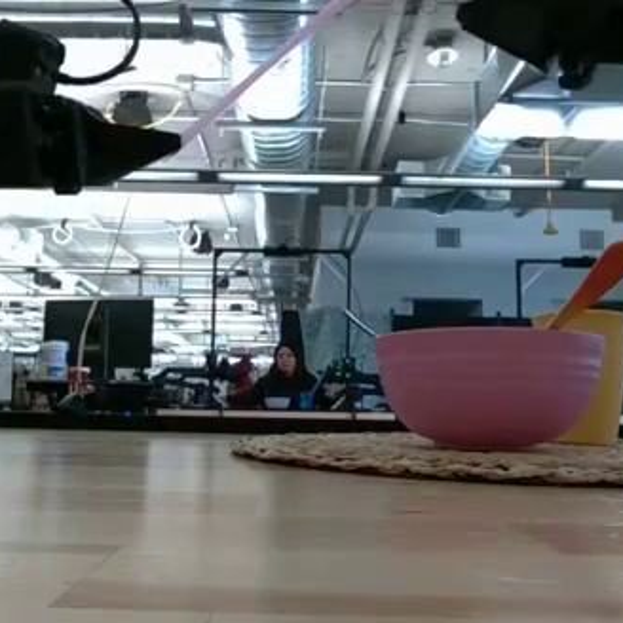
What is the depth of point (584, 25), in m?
0.38
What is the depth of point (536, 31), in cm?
41.6
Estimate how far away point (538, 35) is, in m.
0.42
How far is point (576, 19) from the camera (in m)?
0.37
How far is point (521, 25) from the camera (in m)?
0.43
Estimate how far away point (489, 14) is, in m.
0.45
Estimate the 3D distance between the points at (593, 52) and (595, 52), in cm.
0.1
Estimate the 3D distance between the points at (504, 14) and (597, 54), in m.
0.07
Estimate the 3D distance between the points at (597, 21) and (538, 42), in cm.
4.0
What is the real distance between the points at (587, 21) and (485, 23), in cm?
9.2
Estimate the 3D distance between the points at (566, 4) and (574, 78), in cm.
14.8
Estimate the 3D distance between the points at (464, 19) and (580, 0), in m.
0.12
